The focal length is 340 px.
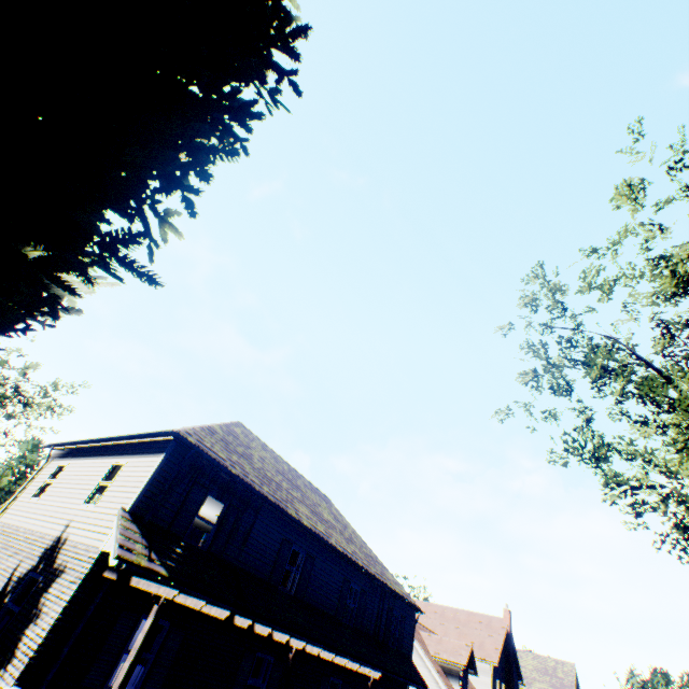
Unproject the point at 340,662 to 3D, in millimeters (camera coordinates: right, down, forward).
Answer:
(-121, 10244, 11094)

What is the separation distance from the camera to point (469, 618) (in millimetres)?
37688

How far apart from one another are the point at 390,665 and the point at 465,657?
46.9ft

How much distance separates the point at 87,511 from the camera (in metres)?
10.9

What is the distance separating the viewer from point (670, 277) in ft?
41.8

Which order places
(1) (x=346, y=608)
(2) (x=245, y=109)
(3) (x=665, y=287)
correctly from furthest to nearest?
(1) (x=346, y=608) > (3) (x=665, y=287) > (2) (x=245, y=109)

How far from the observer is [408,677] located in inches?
698

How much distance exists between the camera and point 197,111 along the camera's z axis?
7.61 feet

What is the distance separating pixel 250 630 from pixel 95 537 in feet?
16.6

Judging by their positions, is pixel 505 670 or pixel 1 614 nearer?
pixel 1 614

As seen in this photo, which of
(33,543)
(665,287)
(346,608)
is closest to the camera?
(33,543)

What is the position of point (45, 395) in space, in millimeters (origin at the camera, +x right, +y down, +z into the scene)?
(-36070, 6174, 41594)

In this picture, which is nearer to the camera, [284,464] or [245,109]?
[245,109]

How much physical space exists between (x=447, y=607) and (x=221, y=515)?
40605 millimetres

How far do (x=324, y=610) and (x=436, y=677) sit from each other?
56.2 feet

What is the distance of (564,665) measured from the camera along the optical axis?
44.5 m

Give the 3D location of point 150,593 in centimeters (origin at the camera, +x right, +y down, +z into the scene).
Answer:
(-554, 711, 983)

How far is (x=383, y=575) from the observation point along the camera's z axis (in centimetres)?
2041

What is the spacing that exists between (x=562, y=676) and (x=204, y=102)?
6541cm

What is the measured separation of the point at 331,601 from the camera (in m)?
15.9

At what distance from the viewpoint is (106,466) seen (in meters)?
12.6

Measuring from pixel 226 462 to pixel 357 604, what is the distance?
11.1 metres
